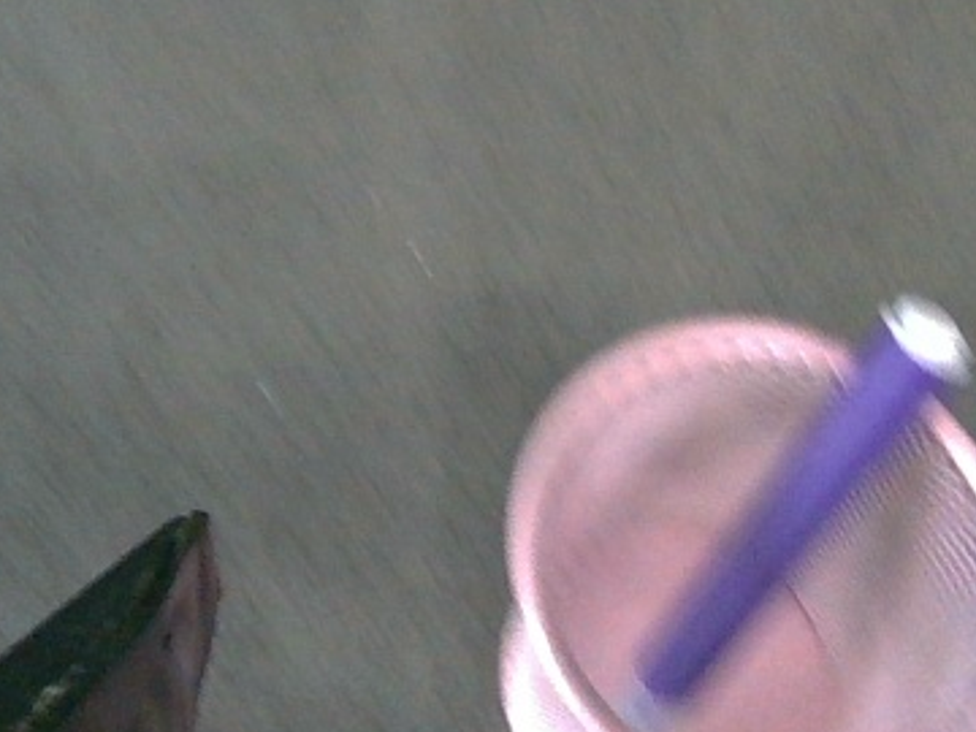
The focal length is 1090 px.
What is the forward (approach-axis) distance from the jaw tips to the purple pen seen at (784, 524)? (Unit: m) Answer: 0.07 m
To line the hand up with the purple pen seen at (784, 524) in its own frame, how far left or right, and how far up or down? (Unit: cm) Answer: 4 cm right, 6 cm down
